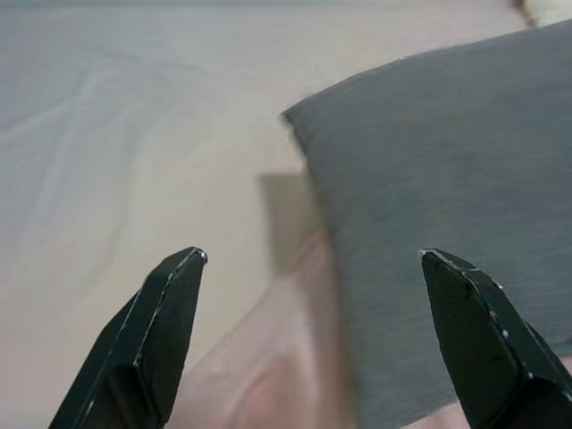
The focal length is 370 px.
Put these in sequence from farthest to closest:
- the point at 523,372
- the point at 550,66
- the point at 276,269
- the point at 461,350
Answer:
the point at 276,269, the point at 550,66, the point at 461,350, the point at 523,372

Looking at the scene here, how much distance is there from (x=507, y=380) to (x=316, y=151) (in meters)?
0.233

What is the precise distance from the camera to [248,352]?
29.7 centimetres

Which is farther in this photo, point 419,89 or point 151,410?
point 419,89

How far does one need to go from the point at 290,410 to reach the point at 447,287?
0.640 feet

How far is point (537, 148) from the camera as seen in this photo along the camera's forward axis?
21.1 centimetres

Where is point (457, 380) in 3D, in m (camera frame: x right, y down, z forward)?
(0.041, 0.041, 0.088)

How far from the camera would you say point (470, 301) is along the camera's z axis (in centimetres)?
8.3

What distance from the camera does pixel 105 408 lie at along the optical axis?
0.062 m

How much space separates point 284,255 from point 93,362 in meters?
0.295

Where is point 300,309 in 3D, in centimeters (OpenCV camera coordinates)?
(1.0, 8.2, 30.9)

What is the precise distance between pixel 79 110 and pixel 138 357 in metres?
0.566

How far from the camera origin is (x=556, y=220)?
0.189 m

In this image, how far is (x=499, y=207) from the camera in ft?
0.657

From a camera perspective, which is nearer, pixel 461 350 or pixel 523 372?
pixel 523 372

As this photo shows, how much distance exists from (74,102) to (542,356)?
62.8 centimetres

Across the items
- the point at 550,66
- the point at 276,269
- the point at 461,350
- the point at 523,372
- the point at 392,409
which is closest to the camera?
the point at 523,372

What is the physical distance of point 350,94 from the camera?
286 mm

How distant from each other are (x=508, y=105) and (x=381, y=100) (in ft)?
0.269

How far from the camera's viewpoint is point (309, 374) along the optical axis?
26.1 cm

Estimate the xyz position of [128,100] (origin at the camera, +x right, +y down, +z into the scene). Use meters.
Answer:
(-0.239, -0.167, 0.538)

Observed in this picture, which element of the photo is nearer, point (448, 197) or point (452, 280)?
point (452, 280)

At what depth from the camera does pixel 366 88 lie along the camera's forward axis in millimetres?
281
